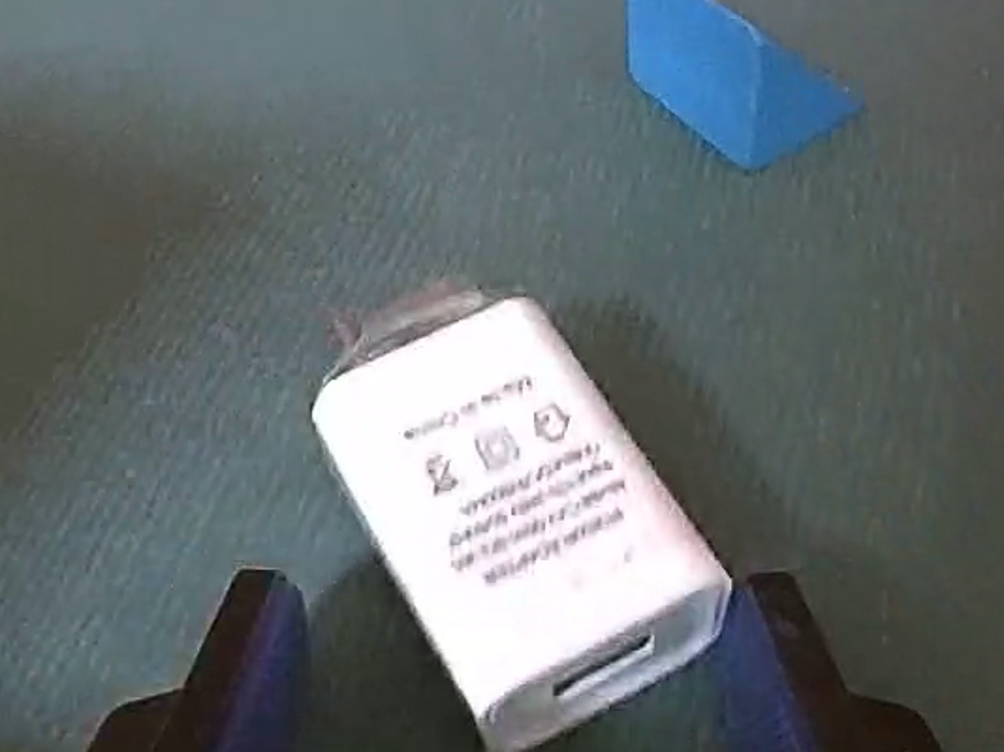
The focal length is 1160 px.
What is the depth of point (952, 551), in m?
0.132
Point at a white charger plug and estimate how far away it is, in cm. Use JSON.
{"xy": [540, 549], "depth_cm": 11.3}
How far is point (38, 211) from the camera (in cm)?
18.2
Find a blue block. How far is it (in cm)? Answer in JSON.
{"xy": [707, 64], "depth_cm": 17.0}
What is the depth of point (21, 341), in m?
0.164
